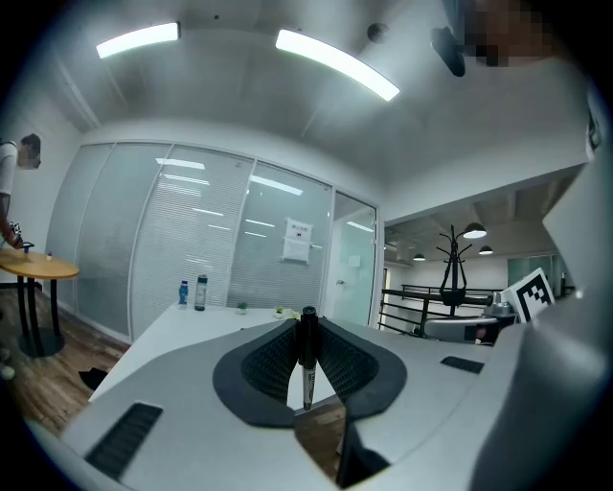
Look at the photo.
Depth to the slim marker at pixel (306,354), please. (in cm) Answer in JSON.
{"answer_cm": 9.6}
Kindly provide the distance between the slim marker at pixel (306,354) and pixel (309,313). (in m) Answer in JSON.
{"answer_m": 0.035}
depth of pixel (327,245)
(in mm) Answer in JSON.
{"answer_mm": 1854}
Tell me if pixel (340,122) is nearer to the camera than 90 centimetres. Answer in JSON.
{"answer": false}
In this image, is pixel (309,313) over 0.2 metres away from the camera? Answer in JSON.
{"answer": false}
